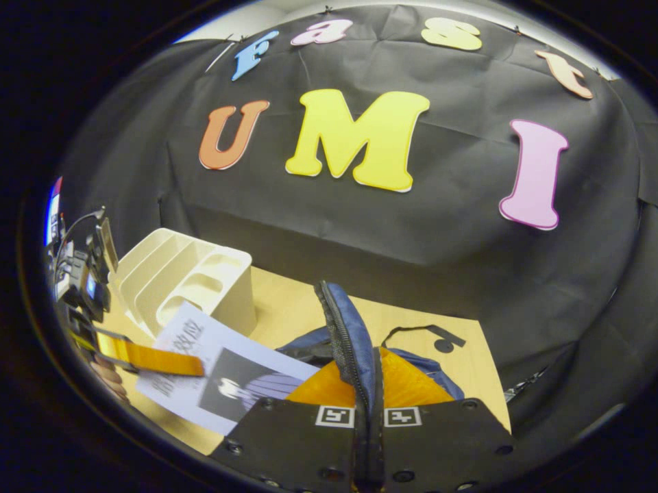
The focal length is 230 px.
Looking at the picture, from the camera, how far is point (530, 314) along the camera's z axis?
1.308 ft

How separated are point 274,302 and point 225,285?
0.246 metres

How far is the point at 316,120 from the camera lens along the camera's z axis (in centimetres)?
52.5

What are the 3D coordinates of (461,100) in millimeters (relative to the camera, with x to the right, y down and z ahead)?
(303, -429, 355)

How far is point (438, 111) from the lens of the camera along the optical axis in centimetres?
39.3

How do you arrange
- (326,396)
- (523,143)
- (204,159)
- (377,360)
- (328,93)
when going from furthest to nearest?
(204,159)
(328,93)
(523,143)
(377,360)
(326,396)

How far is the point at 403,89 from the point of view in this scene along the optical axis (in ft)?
1.338

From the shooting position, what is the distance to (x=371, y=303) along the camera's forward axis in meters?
0.630

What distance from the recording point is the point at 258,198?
0.661m

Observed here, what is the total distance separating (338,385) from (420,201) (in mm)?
485

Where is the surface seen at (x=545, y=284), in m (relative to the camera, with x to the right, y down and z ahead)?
(0.573, 0.116, 0.361)

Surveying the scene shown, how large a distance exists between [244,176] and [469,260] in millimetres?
730

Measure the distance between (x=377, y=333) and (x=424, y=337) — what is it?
130 mm

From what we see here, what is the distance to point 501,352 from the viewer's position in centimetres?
46.2

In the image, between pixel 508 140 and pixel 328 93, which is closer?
pixel 508 140

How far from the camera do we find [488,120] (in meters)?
0.341

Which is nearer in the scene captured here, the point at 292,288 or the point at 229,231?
the point at 292,288

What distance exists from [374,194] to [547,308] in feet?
2.064

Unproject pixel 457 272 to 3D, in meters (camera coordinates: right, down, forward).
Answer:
(0.326, 0.075, 0.489)

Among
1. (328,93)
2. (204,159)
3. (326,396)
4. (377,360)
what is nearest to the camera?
(326,396)

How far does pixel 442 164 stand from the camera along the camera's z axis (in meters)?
0.430

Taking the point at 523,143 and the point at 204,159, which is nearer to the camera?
the point at 523,143

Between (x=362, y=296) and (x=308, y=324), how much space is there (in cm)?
20.5
